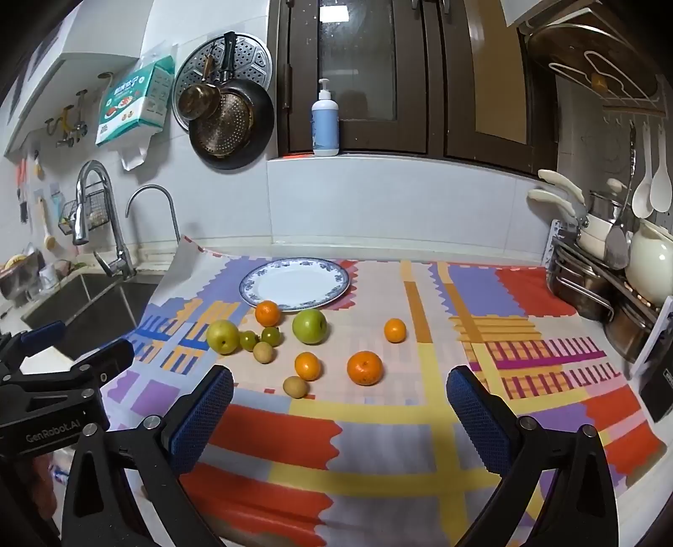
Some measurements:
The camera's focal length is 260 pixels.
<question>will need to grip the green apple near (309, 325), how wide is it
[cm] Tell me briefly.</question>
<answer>Just about 4.8 cm.</answer>
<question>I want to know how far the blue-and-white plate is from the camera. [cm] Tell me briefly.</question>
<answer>I'd estimate 51.9 cm.</answer>
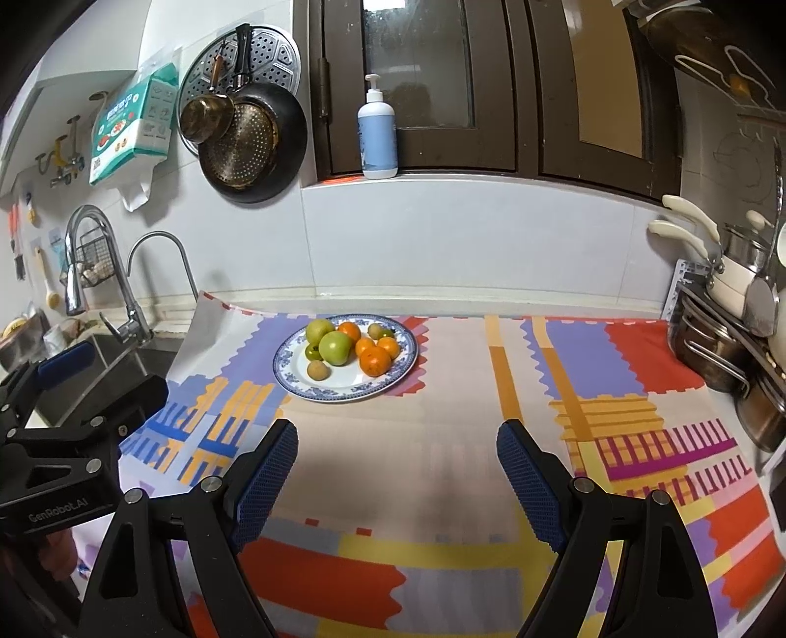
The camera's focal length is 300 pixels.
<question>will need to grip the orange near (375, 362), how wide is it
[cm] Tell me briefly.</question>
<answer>Just about 3.9 cm.</answer>
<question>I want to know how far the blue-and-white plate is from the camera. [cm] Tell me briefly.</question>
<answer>I'd estimate 39.9 cm.</answer>
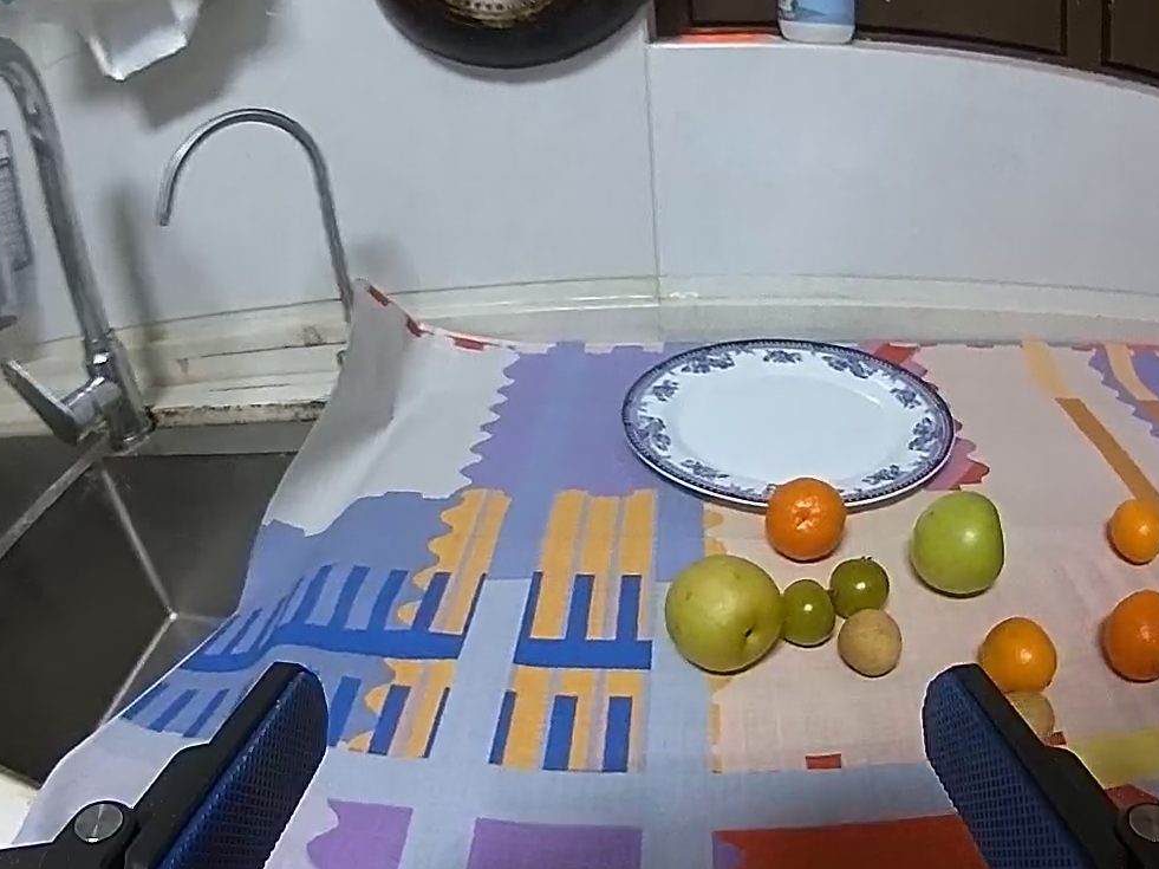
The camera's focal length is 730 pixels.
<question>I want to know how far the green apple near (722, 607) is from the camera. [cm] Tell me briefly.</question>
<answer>I'd estimate 28.2 cm.</answer>
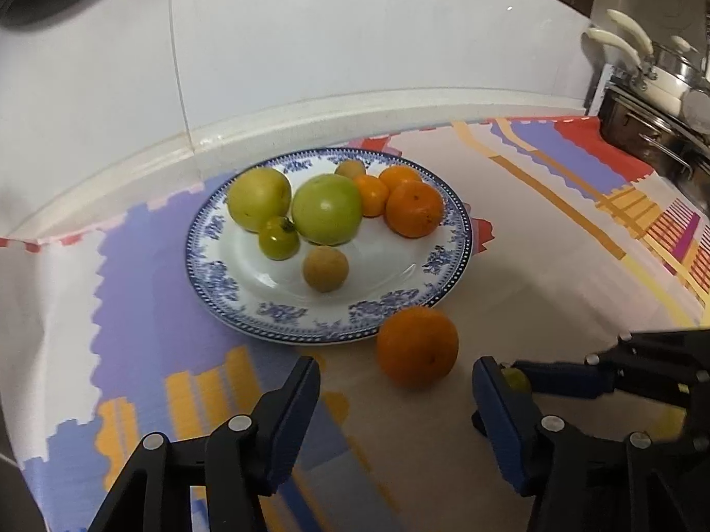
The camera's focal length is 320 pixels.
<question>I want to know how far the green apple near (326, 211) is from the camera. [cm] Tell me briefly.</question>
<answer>I'd estimate 19.3 cm.</answer>
